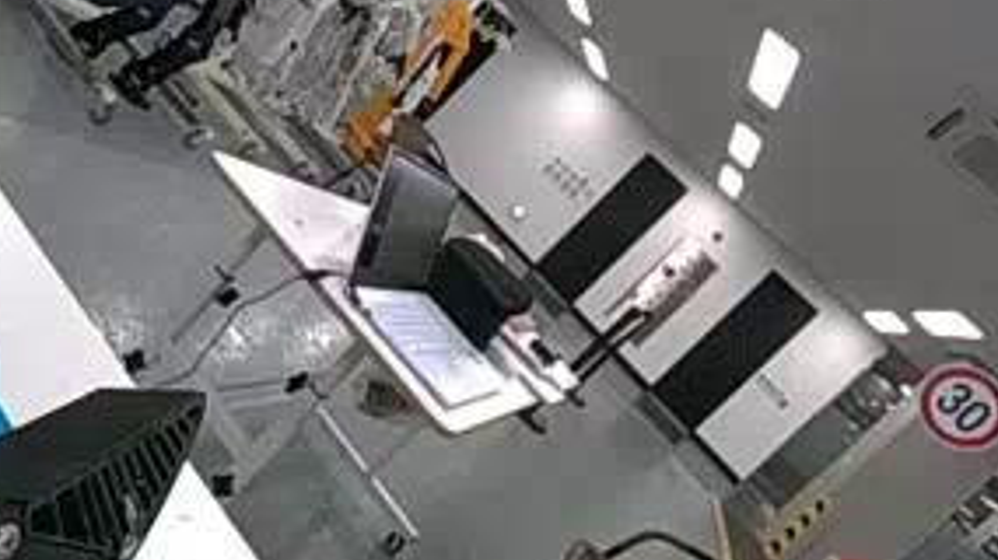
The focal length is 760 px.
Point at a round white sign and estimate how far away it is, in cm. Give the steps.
Position in the image: (964, 397)
Opposite edges: (966, 365), (966, 449)
Size in pixels = 449 - 365 = 84 px
Real size: about 45.2 cm
Distance = focal length * real size / size in pixels = 760 * 45.2 / 84 = 409.0 cm
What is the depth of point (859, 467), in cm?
713.6
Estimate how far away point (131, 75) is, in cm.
340.3
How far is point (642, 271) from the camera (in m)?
9.033
